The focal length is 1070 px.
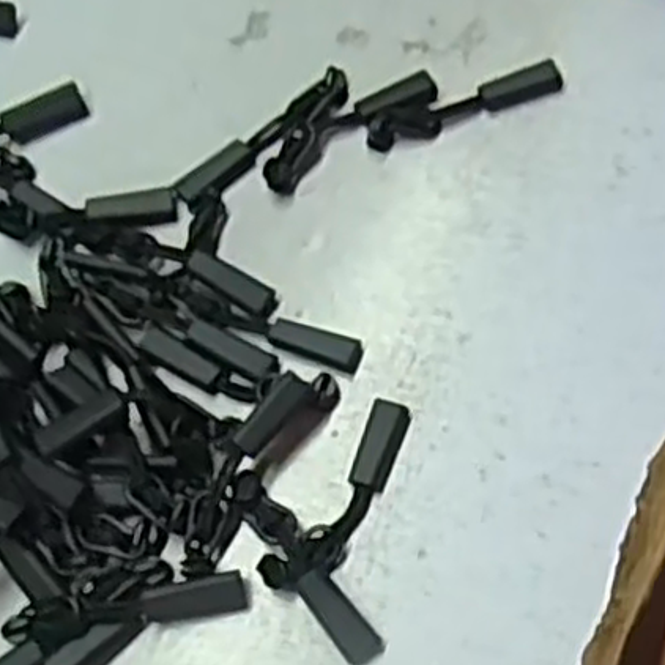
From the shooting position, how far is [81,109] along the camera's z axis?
0.332m

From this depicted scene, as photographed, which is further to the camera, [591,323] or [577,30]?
[577,30]

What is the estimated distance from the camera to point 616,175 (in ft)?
0.983

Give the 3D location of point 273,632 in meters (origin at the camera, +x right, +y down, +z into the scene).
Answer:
(-0.014, 0.072, 0.255)

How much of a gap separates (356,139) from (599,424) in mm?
109

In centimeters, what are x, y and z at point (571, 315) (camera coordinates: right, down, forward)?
(6.3, -0.5, 28.1)

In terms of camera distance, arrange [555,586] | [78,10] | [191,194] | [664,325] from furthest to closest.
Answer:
[78,10]
[191,194]
[664,325]
[555,586]

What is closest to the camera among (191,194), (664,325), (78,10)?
(664,325)

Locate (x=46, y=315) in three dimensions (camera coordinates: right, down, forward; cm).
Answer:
(-7.5, -0.3, 29.9)

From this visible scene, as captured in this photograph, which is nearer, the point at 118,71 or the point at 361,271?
the point at 361,271

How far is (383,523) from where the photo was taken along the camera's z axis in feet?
0.864

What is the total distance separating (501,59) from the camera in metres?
0.321

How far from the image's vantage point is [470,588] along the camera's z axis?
25.3cm

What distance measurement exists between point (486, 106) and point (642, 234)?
0.060 metres

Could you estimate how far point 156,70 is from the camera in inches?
13.41

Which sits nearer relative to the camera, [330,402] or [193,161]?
[330,402]

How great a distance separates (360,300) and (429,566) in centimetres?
7.7

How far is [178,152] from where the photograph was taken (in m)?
0.321

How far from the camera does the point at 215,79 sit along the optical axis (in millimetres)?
335

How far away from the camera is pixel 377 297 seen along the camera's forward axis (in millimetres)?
293

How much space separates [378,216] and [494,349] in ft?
0.170

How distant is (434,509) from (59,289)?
0.119 meters

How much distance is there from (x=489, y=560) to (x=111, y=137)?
16.5 centimetres
